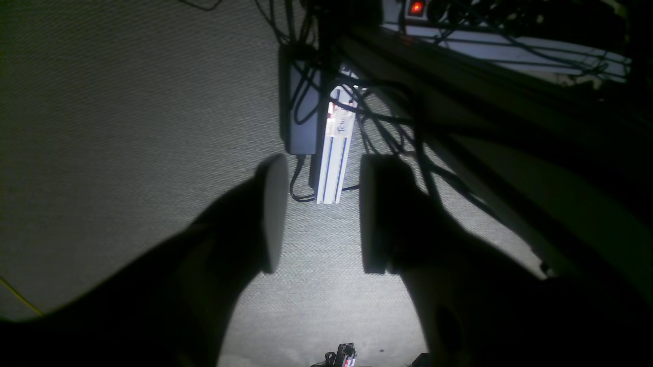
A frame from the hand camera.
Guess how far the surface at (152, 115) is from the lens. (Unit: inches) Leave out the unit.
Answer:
22.9
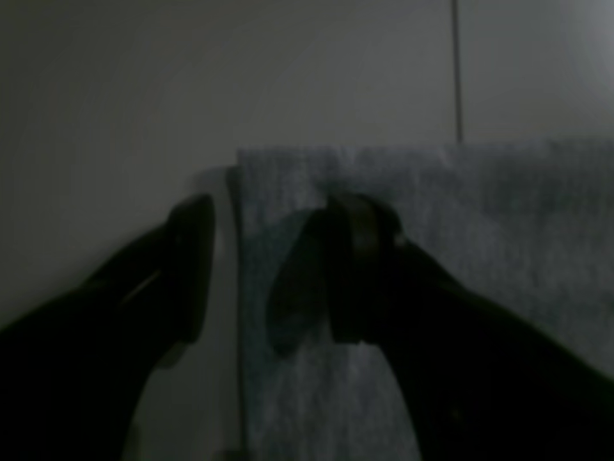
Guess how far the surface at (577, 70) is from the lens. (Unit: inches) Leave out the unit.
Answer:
4.7
